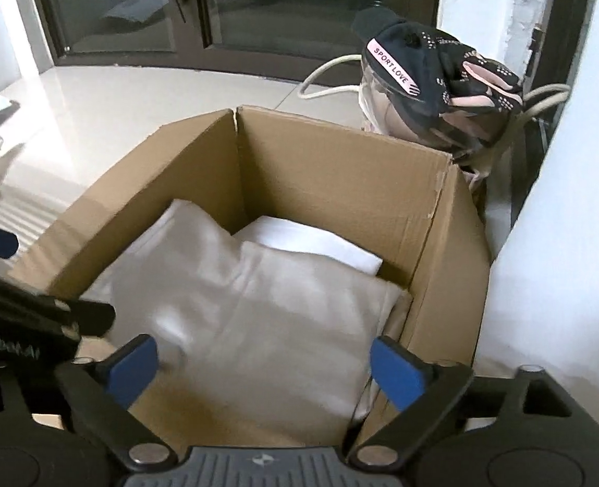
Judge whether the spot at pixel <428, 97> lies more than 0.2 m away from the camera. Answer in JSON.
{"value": true}
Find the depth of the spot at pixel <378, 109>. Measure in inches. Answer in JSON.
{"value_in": 18}
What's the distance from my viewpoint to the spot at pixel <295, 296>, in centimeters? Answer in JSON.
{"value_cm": 37}
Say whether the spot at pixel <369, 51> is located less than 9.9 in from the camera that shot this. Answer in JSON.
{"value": false}
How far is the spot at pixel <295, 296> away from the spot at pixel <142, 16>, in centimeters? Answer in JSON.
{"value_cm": 118}
